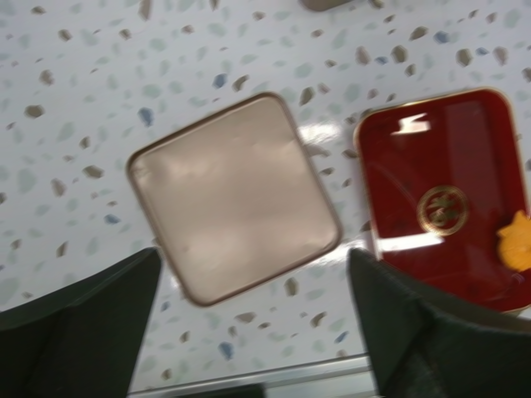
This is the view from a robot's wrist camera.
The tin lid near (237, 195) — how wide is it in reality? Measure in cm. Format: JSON {"result_cm": 18.5}
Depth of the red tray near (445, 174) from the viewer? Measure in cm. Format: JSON {"result_cm": 35.2}
